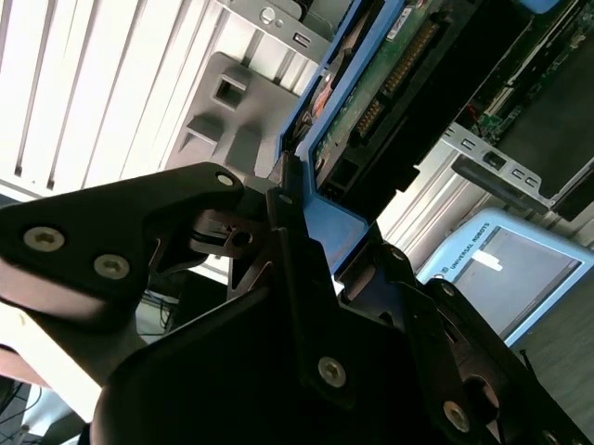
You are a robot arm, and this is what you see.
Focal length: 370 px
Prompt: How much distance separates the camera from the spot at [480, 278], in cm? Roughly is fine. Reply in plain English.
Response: The camera sees the spot at [480, 278] at a depth of 53 cm.

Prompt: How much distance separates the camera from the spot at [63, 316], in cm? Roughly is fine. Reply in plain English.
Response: The camera sees the spot at [63, 316] at a depth of 6 cm.

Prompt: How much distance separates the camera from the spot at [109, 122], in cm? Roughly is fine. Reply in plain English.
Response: The camera sees the spot at [109, 122] at a depth of 44 cm.

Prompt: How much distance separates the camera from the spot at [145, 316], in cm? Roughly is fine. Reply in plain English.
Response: The camera sees the spot at [145, 316] at a depth of 148 cm.

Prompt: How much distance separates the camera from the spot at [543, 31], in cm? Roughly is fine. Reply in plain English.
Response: The camera sees the spot at [543, 31] at a depth of 33 cm.

